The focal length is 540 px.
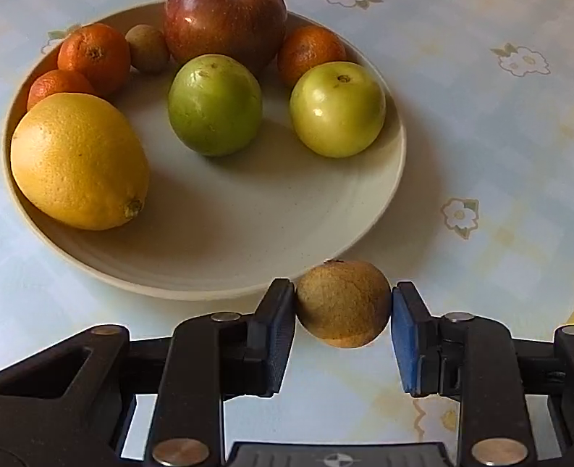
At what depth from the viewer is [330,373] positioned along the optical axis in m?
0.209

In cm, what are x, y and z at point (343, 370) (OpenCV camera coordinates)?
(2.2, 5.5, 21.0)

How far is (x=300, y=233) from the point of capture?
23.6 centimetres

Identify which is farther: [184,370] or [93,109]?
[93,109]

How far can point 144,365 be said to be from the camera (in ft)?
0.318

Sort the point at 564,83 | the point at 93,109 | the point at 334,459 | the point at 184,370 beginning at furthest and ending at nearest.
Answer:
the point at 564,83
the point at 93,109
the point at 184,370
the point at 334,459

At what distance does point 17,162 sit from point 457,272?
0.646 ft

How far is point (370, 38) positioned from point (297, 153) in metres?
0.127

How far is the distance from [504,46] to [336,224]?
0.717ft

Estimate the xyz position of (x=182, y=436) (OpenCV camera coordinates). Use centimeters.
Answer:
(-1.4, 2.7, 6.7)

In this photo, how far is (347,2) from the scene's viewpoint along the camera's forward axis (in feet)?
1.180

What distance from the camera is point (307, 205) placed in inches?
9.71

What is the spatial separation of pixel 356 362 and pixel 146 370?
13.0cm

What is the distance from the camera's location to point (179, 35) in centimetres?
25.3

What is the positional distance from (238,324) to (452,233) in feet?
0.551

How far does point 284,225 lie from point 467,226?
0.298 feet

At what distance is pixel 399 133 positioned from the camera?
0.822 ft

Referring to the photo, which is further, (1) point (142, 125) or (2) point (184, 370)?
(1) point (142, 125)

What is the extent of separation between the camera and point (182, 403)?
76mm

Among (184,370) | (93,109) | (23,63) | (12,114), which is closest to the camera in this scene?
(184,370)

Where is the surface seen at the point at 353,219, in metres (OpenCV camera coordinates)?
(0.029, -0.006, 0.236)

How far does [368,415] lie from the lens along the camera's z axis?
200 mm
